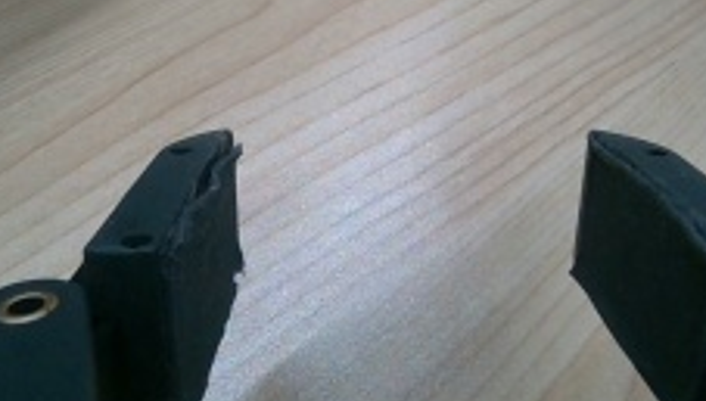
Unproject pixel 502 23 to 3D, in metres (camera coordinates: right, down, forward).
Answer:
(0.039, -0.046, 0.173)

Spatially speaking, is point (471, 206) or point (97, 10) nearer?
point (471, 206)

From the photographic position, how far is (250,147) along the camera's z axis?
15.0 cm

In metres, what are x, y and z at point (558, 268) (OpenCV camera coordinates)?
(0.040, 0.013, 0.132)

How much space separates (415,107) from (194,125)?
0.051 metres

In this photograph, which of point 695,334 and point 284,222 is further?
point 284,222

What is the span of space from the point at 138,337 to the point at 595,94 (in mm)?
125

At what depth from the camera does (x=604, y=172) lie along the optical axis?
0.091 metres

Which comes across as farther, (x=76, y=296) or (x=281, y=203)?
(x=281, y=203)

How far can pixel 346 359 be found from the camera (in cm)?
12.2

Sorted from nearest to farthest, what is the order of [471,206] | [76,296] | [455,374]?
[76,296] < [455,374] < [471,206]

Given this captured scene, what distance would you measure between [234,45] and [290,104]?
26mm

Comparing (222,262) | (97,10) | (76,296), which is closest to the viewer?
(76,296)

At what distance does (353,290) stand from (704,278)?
0.070 metres

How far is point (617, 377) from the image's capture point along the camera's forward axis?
120 millimetres

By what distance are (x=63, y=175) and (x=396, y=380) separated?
0.083 meters

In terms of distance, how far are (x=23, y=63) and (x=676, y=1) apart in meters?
0.172

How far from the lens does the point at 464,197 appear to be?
0.466 feet

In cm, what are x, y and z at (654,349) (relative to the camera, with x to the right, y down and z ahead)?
(3.6, 1.7, 8.1)

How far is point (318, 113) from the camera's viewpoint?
156mm

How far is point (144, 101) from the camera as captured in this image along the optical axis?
0.158 metres

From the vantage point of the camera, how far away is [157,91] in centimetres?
16.0

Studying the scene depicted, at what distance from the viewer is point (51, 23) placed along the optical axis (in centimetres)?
17.4
